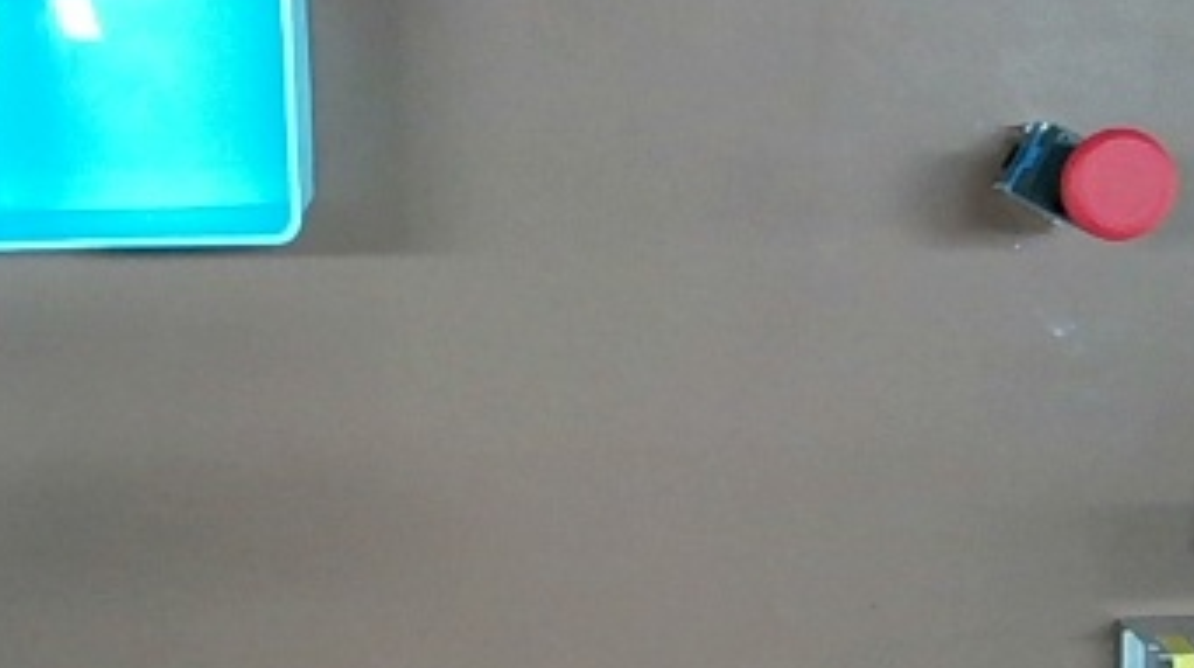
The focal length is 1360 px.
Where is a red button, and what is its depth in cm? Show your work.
Position in the image: (1118, 183)
Edge pixels: (1062, 183), (1178, 183)
Apparent span = 1178 - 1062 = 116 px
Physical span ≈ 4.0 cm
Depth = focal length * physical span / apparent span = 1360 * 4.0 / 116 = 46.9 cm
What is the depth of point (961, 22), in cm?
53.0
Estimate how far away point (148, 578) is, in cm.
56.6
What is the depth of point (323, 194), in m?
0.55
